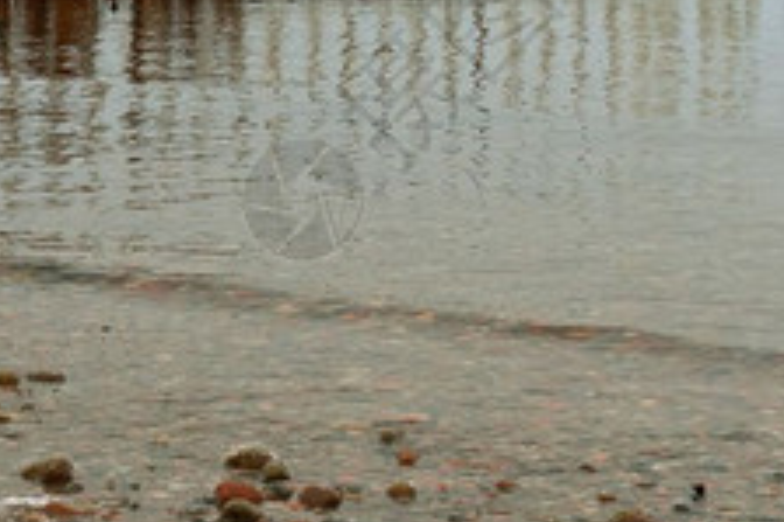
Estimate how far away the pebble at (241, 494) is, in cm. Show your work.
Edges: (212, 492), (263, 492)
True size ≈ 23.9 cm
Size in the image = 263 - 212 = 51 px
Focal length ≈ 2060 px
Depth = focal length × true size / size in the image = 2060 × 23.9 / 51 = 965.4 cm
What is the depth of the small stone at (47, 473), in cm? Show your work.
Edges: (20, 475), (74, 471)
True size ≈ 26.5 cm
Size in the image = √((74 - 20)² + (475 - 471)²) = 54 px
Depth = focal length × true size / size in the image = 2060 × 26.5 / 54 = 1010.9 cm
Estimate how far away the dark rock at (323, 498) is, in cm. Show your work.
Edges: (297, 495), (343, 500)
True size ≈ 22.2 cm
Size in the image = √((343 - 297)² + (500 - 495)²) = 46 px
Depth = focal length × true size / size in the image = 2060 × 22.2 / 46 = 994.2 cm
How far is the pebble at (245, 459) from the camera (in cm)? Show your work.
Edges: (223, 459), (274, 459)
True size ≈ 25.5 cm
Size in the image = 274 - 223 = 51 px
Depth = focal length × true size / size in the image = 2060 × 25.5 / 51 = 1030.0 cm
